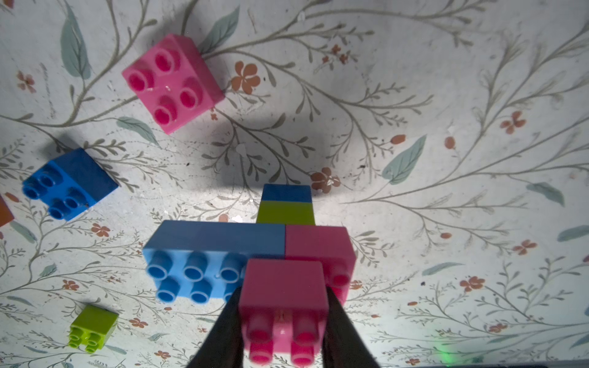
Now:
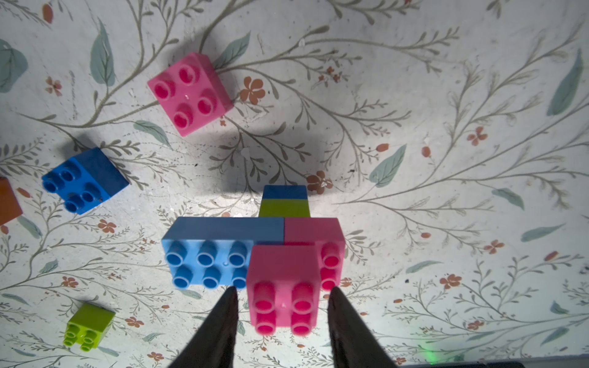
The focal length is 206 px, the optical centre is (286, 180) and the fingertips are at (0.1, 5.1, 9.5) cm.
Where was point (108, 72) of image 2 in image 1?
[82, 63]
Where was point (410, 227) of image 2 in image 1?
[428, 227]
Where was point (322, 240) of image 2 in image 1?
[329, 254]
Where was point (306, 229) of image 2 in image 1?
[310, 240]
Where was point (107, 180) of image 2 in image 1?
[95, 183]
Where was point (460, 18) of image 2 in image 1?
out of view
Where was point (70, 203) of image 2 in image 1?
[54, 210]
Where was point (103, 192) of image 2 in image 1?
[88, 197]
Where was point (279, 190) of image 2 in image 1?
[280, 191]
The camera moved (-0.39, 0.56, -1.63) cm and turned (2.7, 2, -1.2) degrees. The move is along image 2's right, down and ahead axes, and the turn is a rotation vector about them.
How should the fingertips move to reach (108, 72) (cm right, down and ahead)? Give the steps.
In image 1: (82, 63)
Lens distortion: small
With the camera's turn undone = (82, 63) rotated by (-2.7, -2, 1.2) degrees = (75, 67)
Disparity in x = 75 - 108 = -33 px
Pixels from centre = 75 - 286 = -211 px
Depth = (focal length × move right - pixels from centre × move ahead) / disparity = (206 × (-0.39) - (-211) × (-1.63)) / (-33) = (-80.34 - 343.93) / (-33) = -424.27 / (-33) = 12.9 cm
Right of the camera ≈ -11.1 cm
Down from the camera ≈ -6.3 cm
From the fingertips = (right, down, depth) - fingertips = (-11.1, -6.3, 12.9) - (0.1, 5.1, 9.5) = (-11.2, -11.4, 3.4) cm
Would the fingertips close on that exact spot? no
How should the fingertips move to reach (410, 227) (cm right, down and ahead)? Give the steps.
In image 1: (428, 227)
Lens distortion: small
With the camera's turn undone = (428, 227) rotated by (-2.7, -2, 1.2) degrees = (418, 239)
Disparity in y = 239 - 227 = 12 px
Pixels from centre = 239 - 180 = 59 px
Depth = (focal length × move down - pixels from centre × move ahead) / disparity = (206 × 0.56 - 59 × (-1.63)) / 12 = (115.36 - (-96.17)) / 12 = 211.53 / 12 = 17.6 cm
Right of the camera ≈ 10.7 cm
Down from the camera ≈ 3.8 cm
From the fingertips = (right, down, depth) - fingertips = (10.7, 3.8, 17.6) - (0.1, 5.1, 9.5) = (10.6, -1.3, 8.1) cm
Would the fingertips close on that exact spot? no
